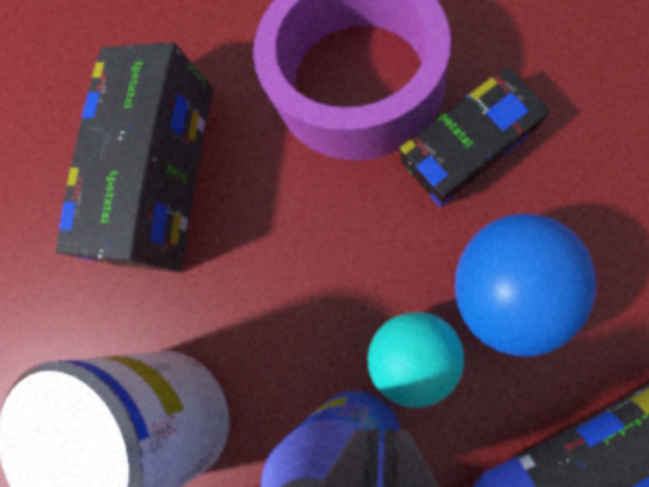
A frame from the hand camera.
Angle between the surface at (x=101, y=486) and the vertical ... 90 deg
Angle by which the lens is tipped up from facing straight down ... 13 deg
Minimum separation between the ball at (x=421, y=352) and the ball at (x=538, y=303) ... 0.3 inches
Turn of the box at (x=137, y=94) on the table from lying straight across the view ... 83 deg
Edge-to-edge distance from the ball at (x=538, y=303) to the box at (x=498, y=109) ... 1.0 inches
